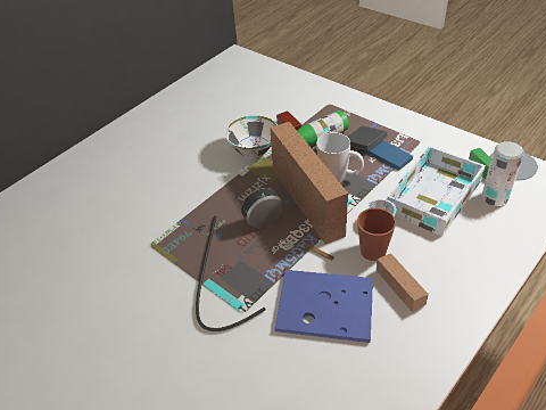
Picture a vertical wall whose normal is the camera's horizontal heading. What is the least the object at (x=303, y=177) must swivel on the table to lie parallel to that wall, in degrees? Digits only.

66

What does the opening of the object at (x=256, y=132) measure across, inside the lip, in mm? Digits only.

121

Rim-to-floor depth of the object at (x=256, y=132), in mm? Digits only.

64

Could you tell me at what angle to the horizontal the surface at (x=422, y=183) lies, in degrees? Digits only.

0

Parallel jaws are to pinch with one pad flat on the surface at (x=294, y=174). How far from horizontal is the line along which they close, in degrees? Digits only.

0

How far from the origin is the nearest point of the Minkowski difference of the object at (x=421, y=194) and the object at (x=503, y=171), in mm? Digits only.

16

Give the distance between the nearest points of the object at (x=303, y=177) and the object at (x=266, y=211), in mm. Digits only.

43

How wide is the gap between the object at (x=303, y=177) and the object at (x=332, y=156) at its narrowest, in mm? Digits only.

31

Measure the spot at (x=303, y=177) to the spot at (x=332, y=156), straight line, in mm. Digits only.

108

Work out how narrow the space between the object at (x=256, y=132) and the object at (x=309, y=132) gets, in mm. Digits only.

26

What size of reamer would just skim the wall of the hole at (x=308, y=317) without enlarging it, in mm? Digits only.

23

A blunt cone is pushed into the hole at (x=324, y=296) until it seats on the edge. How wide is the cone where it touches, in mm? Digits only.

23

